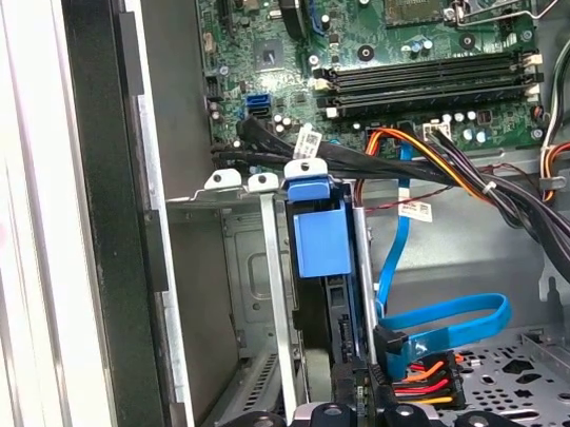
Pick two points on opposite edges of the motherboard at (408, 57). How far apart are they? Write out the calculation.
Real span ≈ 24.2 cm
Opposite edges: (203, 57), (538, 57)
Span in pixels = 538 - 203 = 335 px
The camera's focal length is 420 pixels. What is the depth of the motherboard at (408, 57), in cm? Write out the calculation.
Depth = focal length · real span / span in pixels = 420 · 24.2 / 335 = 30.3 cm
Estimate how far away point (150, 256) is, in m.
0.161
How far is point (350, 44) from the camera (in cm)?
30.9
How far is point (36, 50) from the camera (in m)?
0.333
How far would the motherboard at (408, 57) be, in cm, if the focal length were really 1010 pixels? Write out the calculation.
Depth = focal length · real span / span in pixels = 1010 · 24.2 / 335 = 73.0 cm
